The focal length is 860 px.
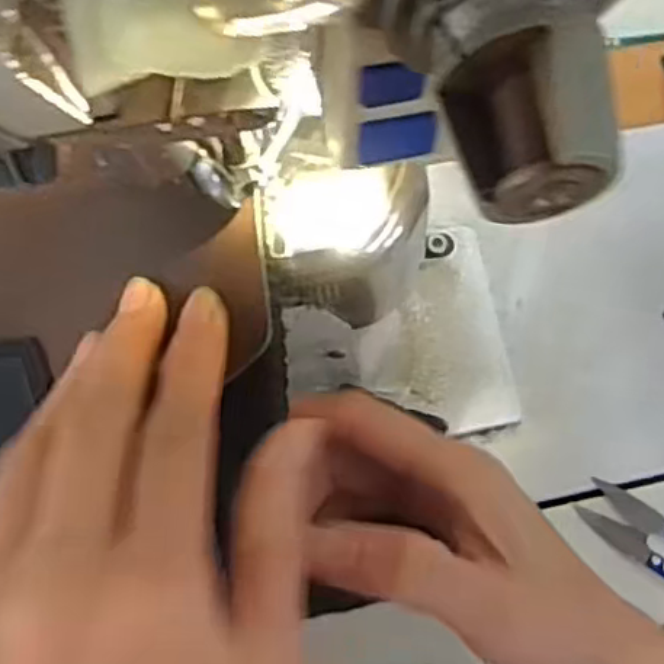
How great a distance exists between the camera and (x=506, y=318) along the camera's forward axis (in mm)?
427

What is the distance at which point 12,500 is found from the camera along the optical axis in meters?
0.192

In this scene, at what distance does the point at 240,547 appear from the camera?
195 mm

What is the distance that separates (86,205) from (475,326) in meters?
0.210

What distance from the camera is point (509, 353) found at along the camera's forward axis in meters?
0.425

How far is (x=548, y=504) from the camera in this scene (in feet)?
1.314

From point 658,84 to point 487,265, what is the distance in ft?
0.480

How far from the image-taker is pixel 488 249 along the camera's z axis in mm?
434

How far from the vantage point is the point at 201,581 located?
180 mm

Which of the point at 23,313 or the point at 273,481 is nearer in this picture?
the point at 273,481

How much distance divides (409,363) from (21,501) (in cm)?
24.3

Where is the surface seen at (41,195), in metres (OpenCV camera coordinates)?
(-0.084, -0.039, 0.273)

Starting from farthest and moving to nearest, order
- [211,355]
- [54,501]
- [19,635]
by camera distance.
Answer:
[211,355] → [54,501] → [19,635]

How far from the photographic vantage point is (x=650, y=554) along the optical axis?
1.250 feet

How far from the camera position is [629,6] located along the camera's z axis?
55.3 cm

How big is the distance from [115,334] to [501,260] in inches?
9.89

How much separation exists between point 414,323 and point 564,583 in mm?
207

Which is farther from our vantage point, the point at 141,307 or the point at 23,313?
the point at 23,313

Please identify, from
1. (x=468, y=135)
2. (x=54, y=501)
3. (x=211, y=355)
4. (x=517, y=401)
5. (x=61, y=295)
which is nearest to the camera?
(x=468, y=135)

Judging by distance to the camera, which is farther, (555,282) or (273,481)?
(555,282)

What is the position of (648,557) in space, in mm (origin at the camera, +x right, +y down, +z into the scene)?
(148, 105, 380)

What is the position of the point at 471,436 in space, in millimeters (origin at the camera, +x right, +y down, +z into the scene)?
(67, 50, 407)

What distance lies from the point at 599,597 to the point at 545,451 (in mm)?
177
